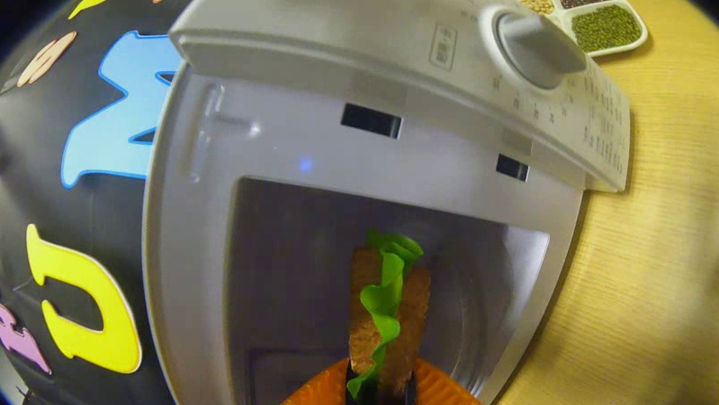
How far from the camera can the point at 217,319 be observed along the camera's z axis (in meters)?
0.087

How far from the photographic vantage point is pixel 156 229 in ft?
0.248

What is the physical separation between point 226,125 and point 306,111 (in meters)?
0.026

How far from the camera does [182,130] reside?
0.246 ft

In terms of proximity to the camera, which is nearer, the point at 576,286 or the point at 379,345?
the point at 379,345

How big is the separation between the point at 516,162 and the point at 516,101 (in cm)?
4.4

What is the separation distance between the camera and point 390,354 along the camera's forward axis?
4.00 inches

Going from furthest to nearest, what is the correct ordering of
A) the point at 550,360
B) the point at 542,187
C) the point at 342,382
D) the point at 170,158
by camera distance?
the point at 550,360, the point at 542,187, the point at 342,382, the point at 170,158

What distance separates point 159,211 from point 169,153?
21 millimetres

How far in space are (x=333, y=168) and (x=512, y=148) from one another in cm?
7.6

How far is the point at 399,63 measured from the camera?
7.0 centimetres

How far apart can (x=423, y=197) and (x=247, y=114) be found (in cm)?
7.0

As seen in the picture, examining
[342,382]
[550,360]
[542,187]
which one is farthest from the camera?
[550,360]

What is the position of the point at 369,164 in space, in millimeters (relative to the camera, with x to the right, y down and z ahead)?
(3, -15, 96)

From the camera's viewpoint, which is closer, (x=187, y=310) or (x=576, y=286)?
(x=187, y=310)

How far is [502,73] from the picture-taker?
0.262ft

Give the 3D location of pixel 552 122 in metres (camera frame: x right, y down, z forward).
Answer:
(0.075, -0.039, 0.092)

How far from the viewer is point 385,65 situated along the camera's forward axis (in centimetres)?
7.1

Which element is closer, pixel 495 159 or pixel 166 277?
pixel 166 277

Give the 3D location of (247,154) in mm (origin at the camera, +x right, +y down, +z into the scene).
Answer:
(-34, -18, 83)

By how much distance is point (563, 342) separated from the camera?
150 millimetres

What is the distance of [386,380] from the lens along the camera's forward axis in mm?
96

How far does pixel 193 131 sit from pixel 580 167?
0.532 feet
